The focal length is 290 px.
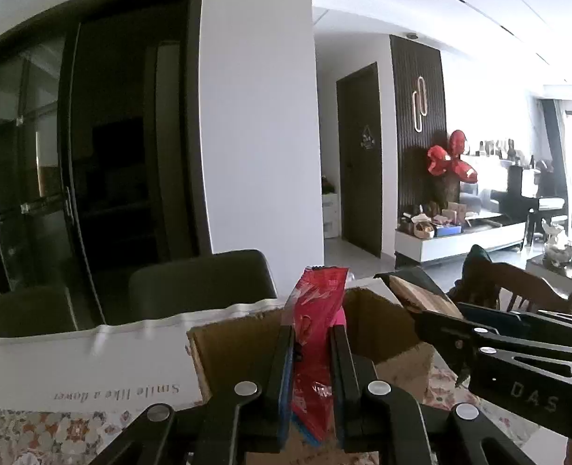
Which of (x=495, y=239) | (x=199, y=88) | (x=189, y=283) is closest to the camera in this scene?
(x=189, y=283)

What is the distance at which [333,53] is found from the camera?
2900 millimetres

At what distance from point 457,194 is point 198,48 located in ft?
8.474

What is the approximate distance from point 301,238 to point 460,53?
288.3cm

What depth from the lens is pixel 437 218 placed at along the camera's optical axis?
2411 mm

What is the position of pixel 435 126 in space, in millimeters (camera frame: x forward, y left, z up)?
(2466, -1452, 1097)

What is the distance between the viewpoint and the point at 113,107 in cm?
125.8

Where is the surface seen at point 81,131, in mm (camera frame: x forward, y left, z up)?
(1196, 1106, 567)

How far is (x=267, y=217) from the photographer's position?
144.9cm

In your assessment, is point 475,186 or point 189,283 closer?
point 189,283

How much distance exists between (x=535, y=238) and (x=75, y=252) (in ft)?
15.954

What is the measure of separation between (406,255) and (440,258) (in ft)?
1.072

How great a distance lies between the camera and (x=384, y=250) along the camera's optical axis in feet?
9.482

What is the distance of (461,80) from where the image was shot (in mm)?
2465

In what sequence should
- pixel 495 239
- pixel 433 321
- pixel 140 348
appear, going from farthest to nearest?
pixel 495 239
pixel 140 348
pixel 433 321

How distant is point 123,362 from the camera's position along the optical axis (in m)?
0.455

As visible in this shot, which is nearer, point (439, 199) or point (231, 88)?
point (231, 88)

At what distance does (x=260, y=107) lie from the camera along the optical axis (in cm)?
131.6

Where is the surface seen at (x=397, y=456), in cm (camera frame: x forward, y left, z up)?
(4.6, -2.4, -4.9)

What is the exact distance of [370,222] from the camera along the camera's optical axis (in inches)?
123.12

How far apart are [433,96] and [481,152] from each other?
0.915 metres

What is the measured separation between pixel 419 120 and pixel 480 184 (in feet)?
3.720

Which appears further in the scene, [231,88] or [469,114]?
[469,114]
